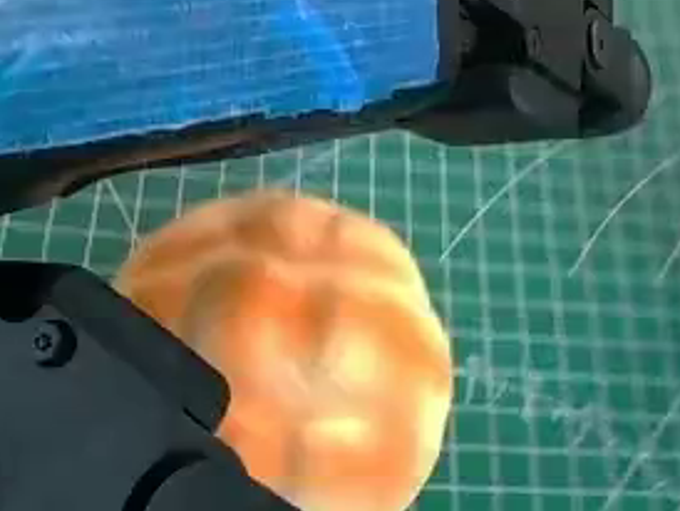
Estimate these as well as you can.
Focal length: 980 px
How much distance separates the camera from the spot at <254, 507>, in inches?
3.7 inches

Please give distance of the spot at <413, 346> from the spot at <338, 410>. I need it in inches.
0.8 inches

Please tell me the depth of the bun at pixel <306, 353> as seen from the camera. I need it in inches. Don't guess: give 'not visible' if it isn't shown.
6.8 inches

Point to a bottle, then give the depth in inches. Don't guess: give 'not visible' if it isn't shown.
not visible

